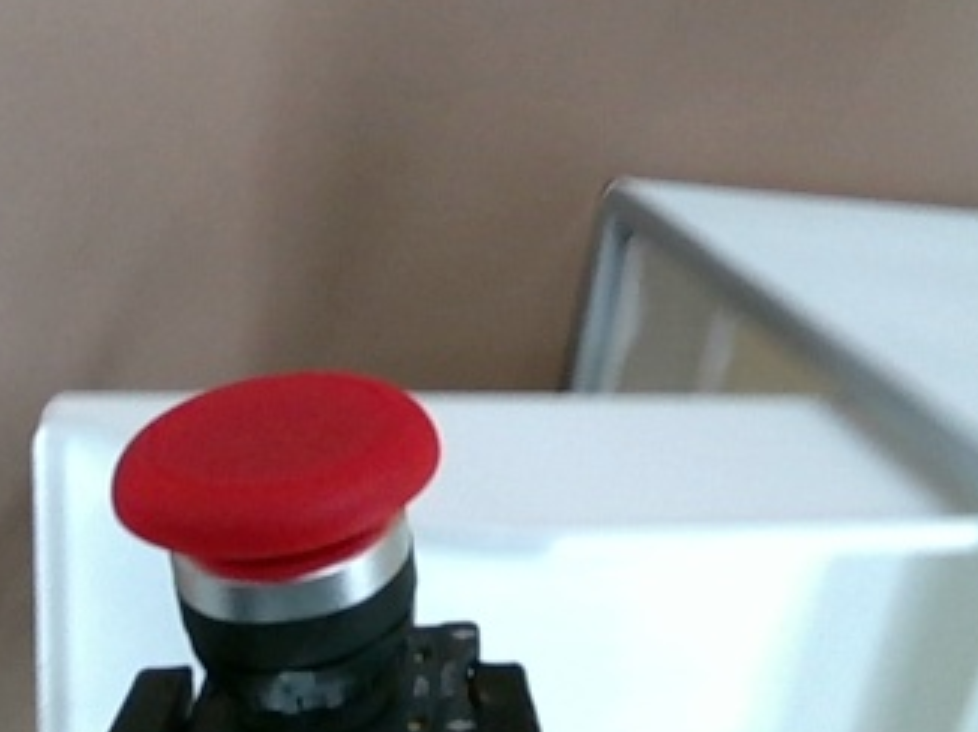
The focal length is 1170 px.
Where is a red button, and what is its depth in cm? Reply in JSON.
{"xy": [268, 478], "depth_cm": 13.5}
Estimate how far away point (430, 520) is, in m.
0.207
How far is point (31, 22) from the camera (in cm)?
34.1
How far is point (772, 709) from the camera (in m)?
0.323
